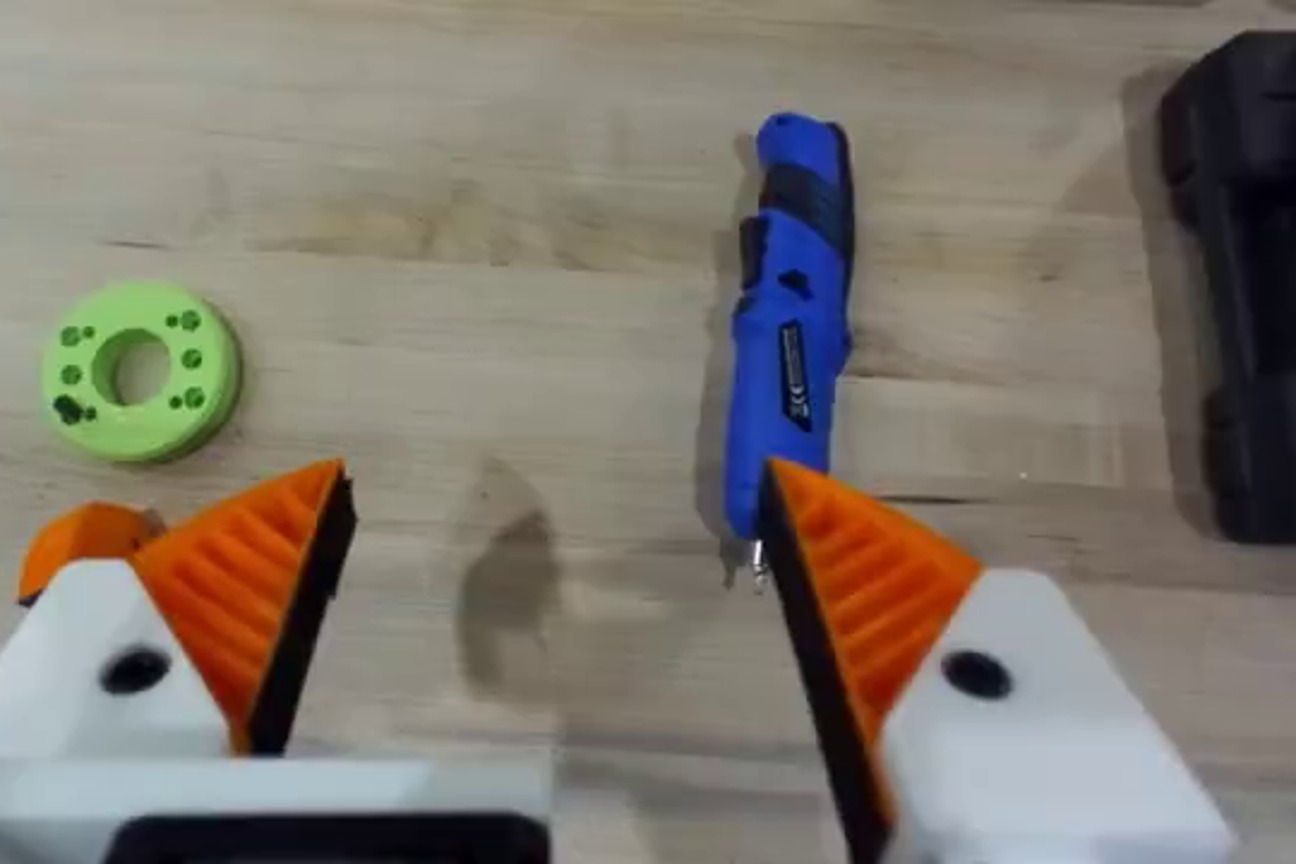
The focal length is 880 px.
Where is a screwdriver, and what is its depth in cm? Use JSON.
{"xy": [788, 303], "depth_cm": 39.4}
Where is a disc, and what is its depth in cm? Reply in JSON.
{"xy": [140, 373], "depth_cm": 43.3}
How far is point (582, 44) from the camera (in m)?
0.464
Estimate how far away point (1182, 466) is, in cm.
41.7
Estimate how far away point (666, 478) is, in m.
0.421
